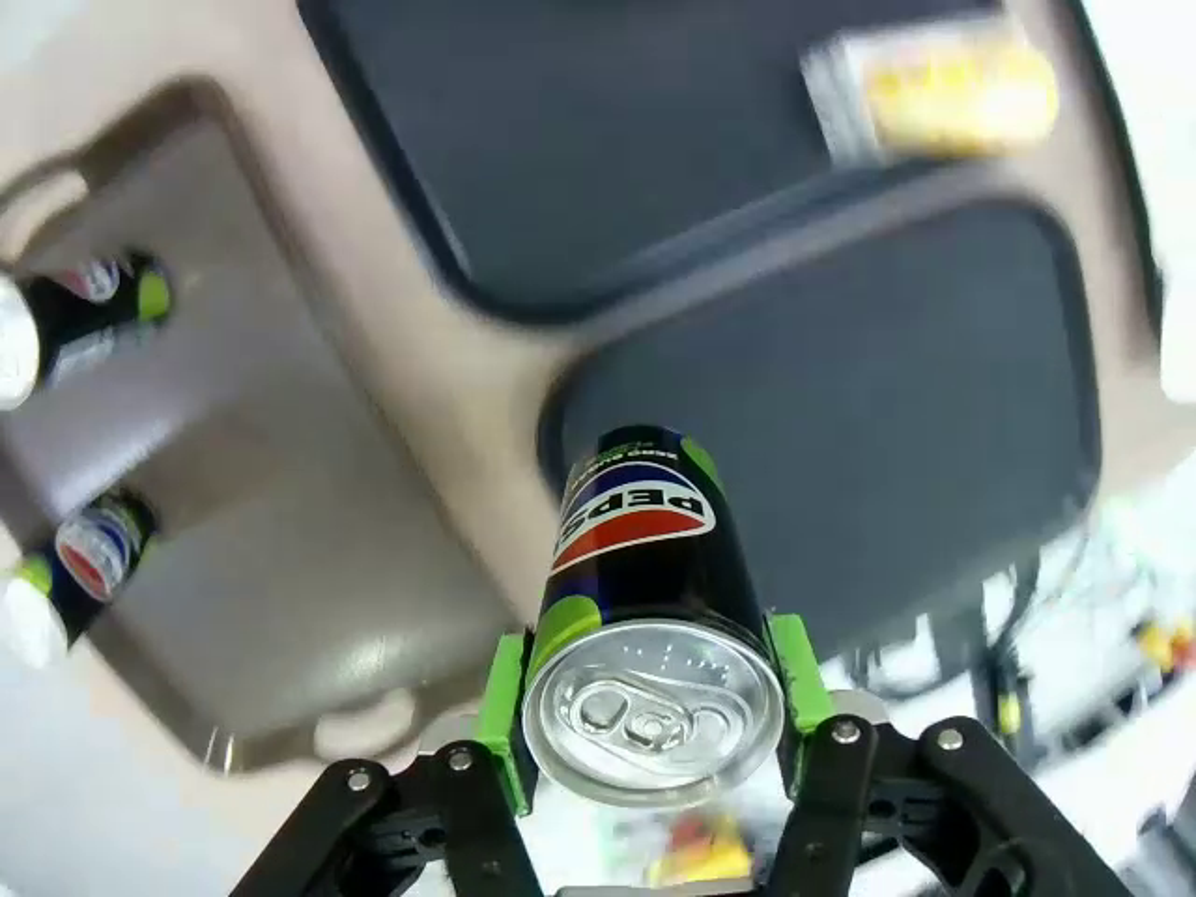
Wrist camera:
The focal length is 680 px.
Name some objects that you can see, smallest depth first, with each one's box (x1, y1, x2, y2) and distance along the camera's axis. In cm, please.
black tray: [299, 0, 996, 321]; 29.7 cm
black tray: [540, 200, 1101, 654]; 36.5 cm
brown metal tray: [0, 84, 508, 772]; 36.6 cm

